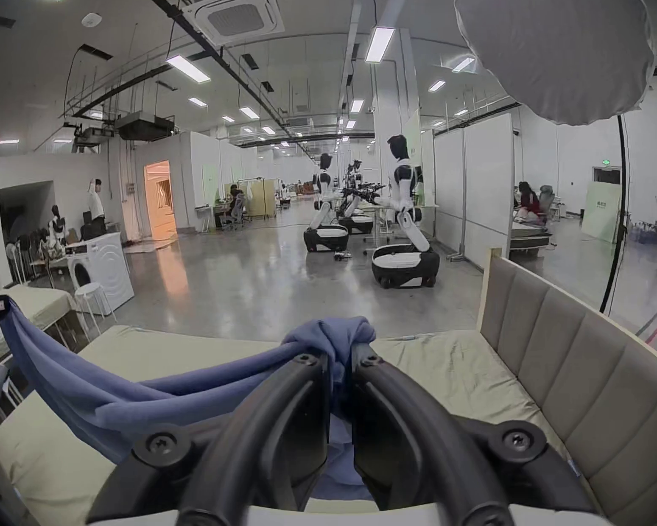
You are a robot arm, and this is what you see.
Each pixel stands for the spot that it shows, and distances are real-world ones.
| point column 450, row 175 to point column 451, row 315 dist | 2.28 m |
| point column 451, row 315 depth (from camera) | 1.86 m |
| which nearer point column 329, row 187 or point column 150, row 373 | point column 150, row 373 |
| depth separation point column 496, row 287 to point column 427, row 265 | 1.54 m |
| distance from point column 502, row 275 to point column 496, row 287 | 0.06 m |
| line length point column 427, row 265 to point column 150, row 373 | 2.37 m |
